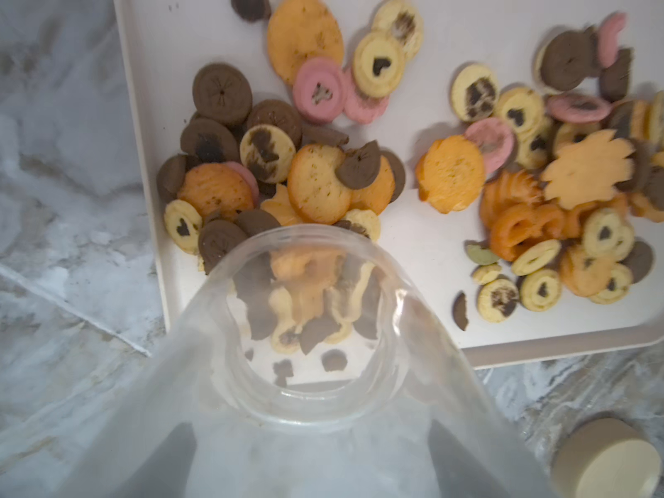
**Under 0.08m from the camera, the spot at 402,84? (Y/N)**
N.

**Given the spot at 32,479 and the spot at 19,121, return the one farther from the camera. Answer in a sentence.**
I think the spot at 32,479.

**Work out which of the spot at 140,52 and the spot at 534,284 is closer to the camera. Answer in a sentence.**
I'd say the spot at 140,52.

